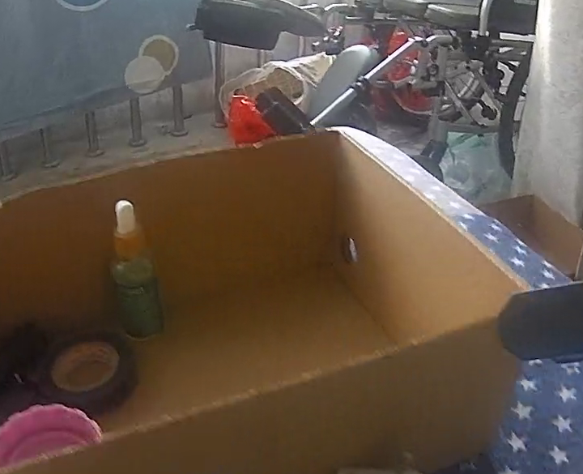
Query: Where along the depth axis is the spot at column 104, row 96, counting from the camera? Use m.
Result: 1.722m from the camera.
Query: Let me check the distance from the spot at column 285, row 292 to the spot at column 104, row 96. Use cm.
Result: The distance is about 146.7cm.
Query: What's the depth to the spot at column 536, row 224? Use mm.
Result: About 1361mm.
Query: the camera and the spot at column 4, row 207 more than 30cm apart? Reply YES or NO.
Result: YES.
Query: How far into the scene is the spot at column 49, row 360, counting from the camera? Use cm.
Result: 36.4cm, roughly.
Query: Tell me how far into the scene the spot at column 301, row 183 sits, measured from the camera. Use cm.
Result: The camera is 43.1cm from the spot at column 301, row 183.
